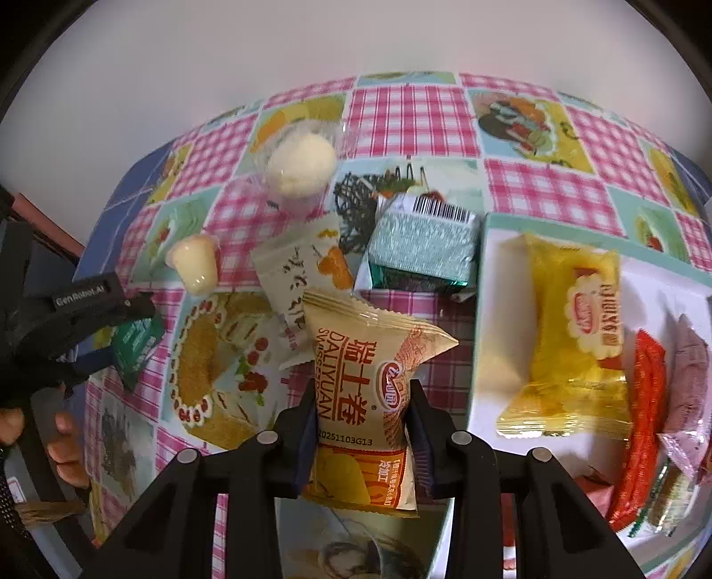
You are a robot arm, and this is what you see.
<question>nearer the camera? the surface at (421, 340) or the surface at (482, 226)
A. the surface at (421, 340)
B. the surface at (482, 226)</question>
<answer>A</answer>
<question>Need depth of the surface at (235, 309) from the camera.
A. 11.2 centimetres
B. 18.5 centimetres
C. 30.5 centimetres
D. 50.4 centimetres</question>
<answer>B</answer>
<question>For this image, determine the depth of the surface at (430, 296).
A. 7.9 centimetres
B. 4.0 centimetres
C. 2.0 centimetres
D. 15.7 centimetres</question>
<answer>D</answer>
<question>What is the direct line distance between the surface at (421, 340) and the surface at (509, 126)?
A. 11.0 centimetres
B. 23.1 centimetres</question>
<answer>B</answer>
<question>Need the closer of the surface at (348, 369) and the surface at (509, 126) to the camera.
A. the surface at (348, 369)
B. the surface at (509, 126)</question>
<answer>A</answer>
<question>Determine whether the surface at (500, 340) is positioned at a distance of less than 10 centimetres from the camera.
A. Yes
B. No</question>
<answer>B</answer>
